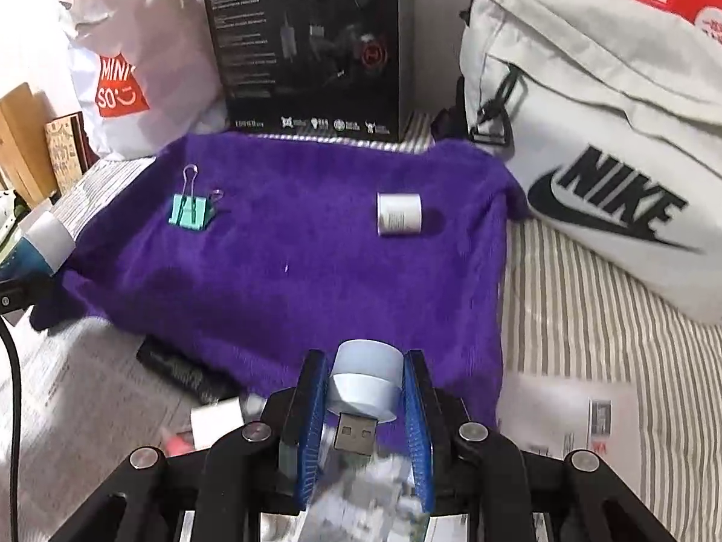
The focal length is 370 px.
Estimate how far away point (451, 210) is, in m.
0.28
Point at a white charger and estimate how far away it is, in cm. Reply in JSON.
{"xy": [215, 421], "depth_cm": 16.7}
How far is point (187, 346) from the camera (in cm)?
18.9
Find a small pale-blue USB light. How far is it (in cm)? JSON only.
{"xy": [361, 383], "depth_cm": 10.3}
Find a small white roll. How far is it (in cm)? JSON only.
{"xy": [400, 214], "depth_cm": 26.1}
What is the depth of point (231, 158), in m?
0.34
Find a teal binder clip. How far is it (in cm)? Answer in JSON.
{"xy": [188, 211], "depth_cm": 29.6}
